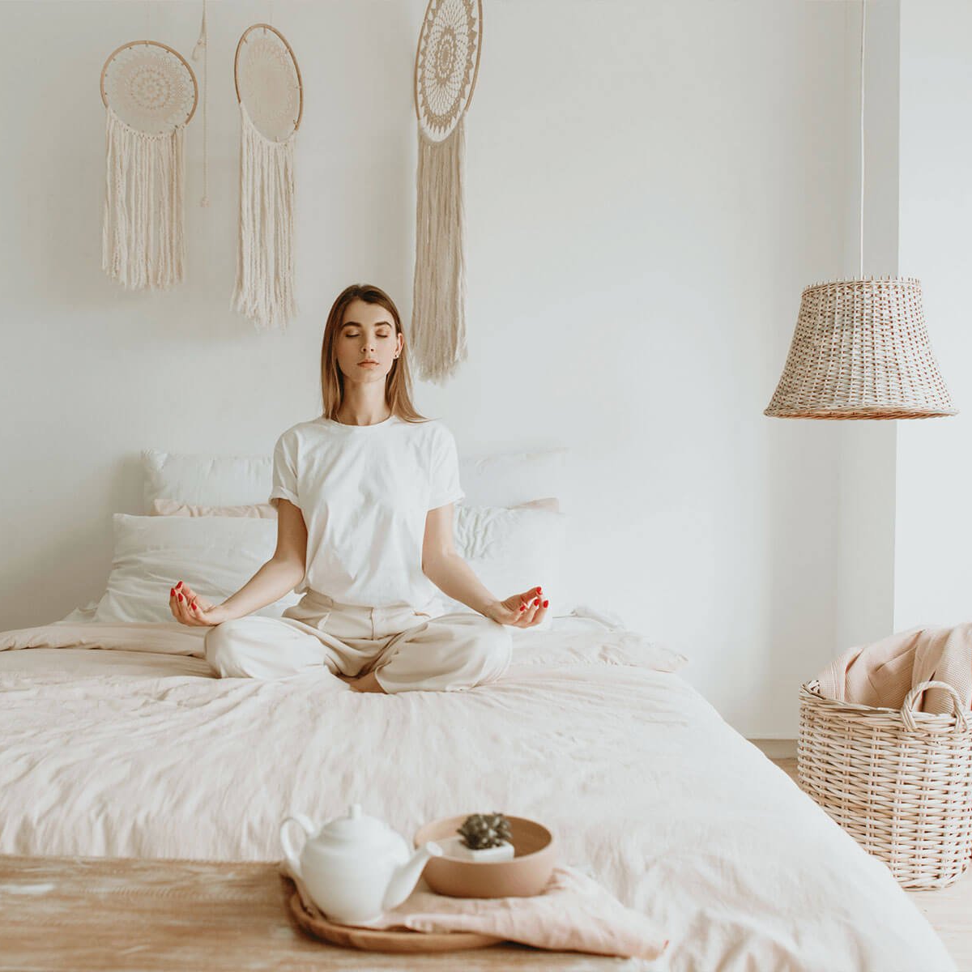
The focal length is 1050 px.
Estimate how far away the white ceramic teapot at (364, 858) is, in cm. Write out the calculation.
Edge pixels: (282, 822), (405, 901)
Physical size ~ 13.0 cm
Apparent size = sqrt((405 - 282)**2 + (901 - 822)**2) = 146 px
Distance = focal length * physical size / apparent size = 1050 * 13.0 / 146 = 93.5 cm
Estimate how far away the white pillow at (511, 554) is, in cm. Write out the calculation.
Edge pixels: (454, 542), (564, 542)
Physical size ~ 28.9 cm
Apparent size = 564 - 454 = 110 px
Distance = focal length * physical size / apparent size = 1050 * 28.9 / 110 = 275.9 cm
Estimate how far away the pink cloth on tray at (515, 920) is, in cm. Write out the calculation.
Edge pixels: (372, 924), (666, 949)
Physical size ~ 26.0 cm
Apparent size = sqrt((666 - 372)**2 + (949 - 924)**2) = 295 px
Distance = focal length * physical size / apparent size = 1050 * 26.0 / 295 = 92.5 cm
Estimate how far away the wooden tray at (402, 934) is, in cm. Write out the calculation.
Edge pixels: (286, 885), (502, 943)
Physical size ~ 19.4 cm
Apparent size = sqrt((502 - 286)**2 + (943 - 885)**2) = 224 px
Distance = focal length * physical size / apparent size = 1050 * 19.4 / 224 = 90.9 cm
